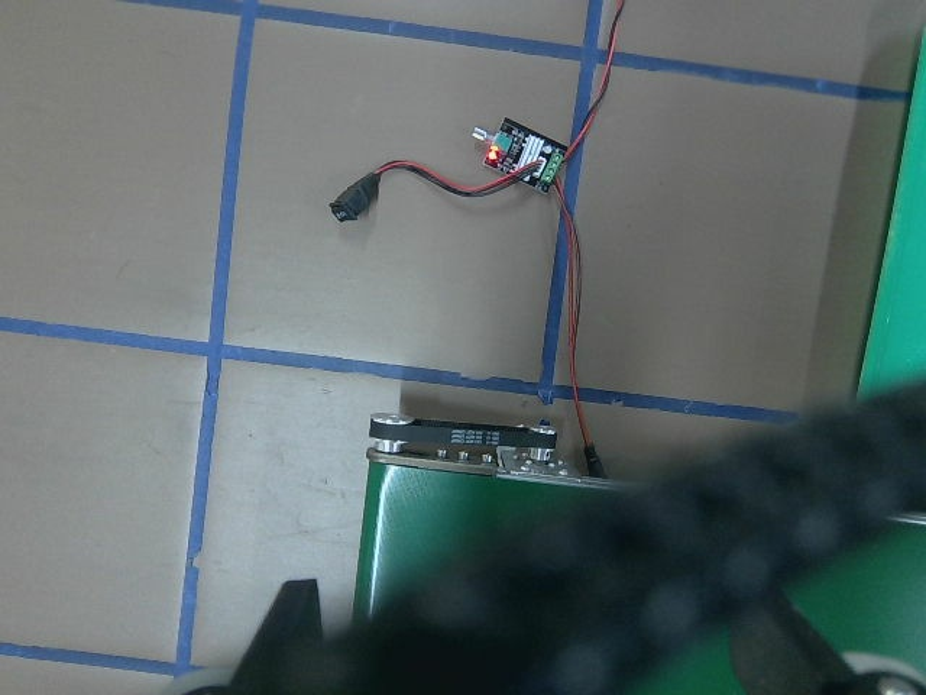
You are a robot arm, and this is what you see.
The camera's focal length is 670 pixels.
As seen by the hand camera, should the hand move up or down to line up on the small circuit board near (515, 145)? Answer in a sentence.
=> For pointing at the small circuit board near (515, 145), the required shift in the wrist image is up.
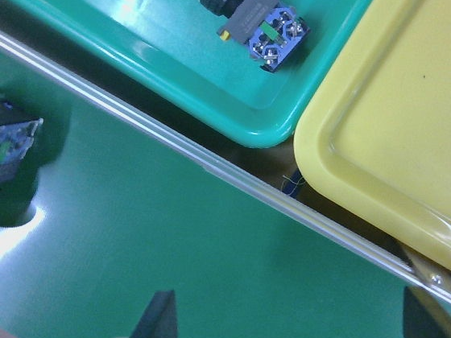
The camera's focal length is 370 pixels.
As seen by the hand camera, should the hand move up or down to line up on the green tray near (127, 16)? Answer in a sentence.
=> For pointing at the green tray near (127, 16), the required shift in the wrist image is up.
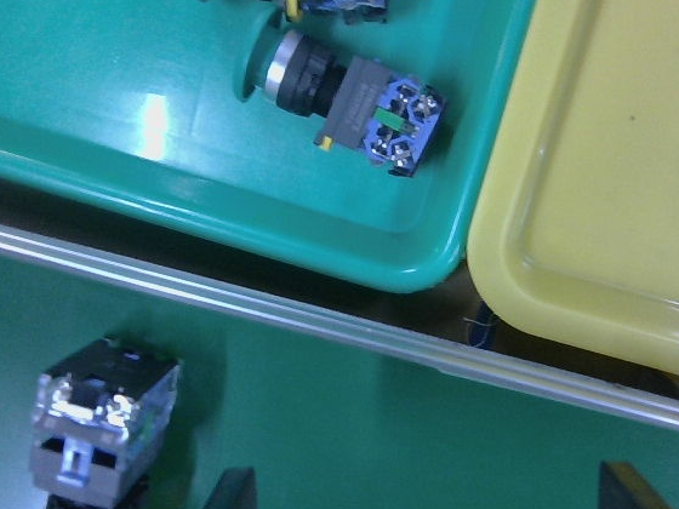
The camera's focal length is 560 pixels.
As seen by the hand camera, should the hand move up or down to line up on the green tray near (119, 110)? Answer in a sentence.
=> For pointing at the green tray near (119, 110), the required shift in the wrist image is up.
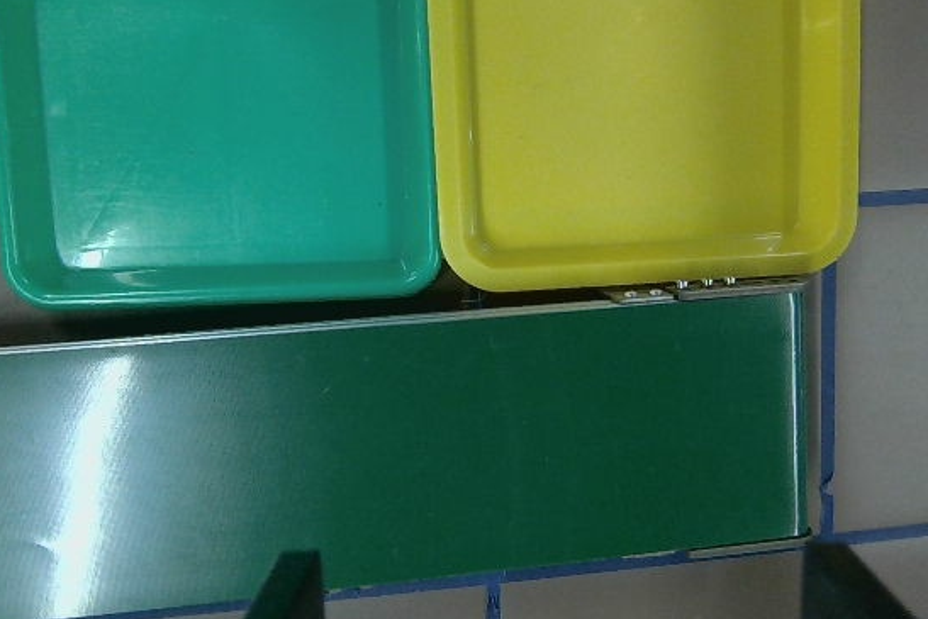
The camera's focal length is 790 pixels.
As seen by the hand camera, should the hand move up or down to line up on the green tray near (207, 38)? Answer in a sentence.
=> For pointing at the green tray near (207, 38), the required shift in the wrist image is up.
